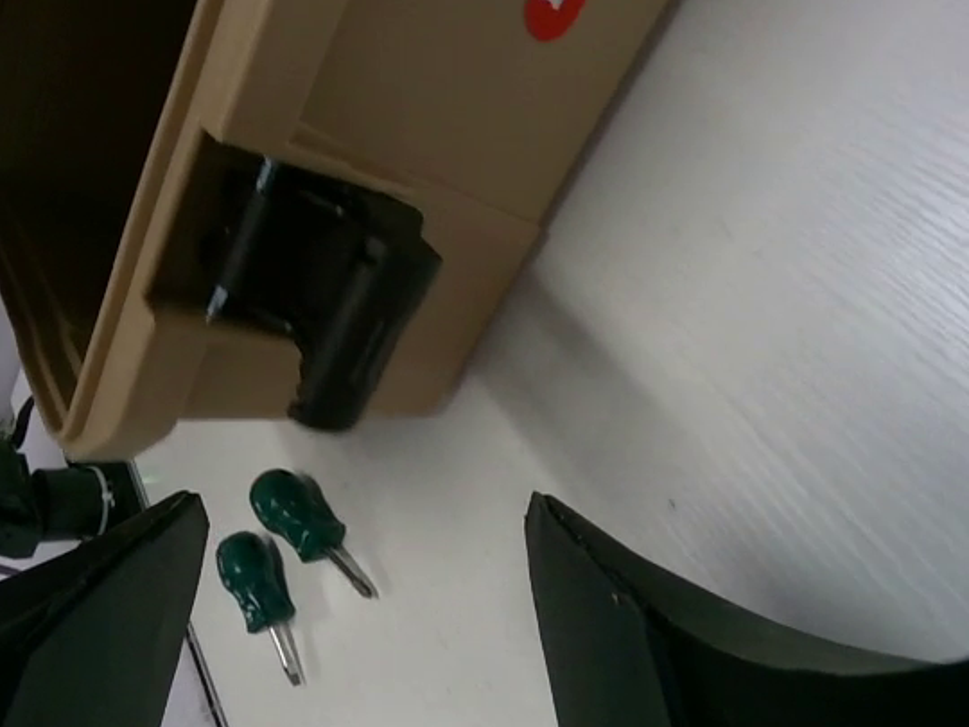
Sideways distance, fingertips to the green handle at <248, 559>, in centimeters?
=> 8.3 centimeters left.
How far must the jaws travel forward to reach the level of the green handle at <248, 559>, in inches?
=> It's 4.9 inches.
